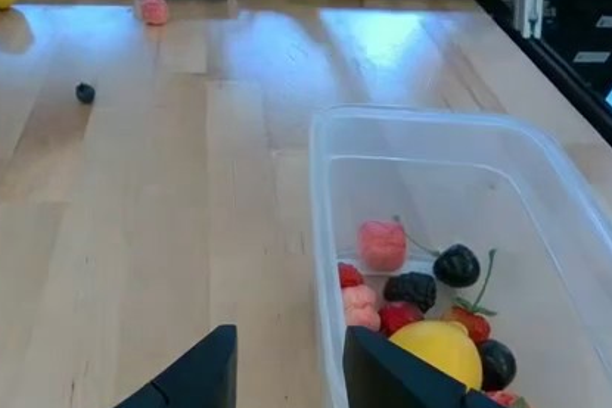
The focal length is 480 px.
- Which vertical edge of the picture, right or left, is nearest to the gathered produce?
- right
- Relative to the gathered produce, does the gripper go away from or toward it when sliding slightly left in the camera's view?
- away from
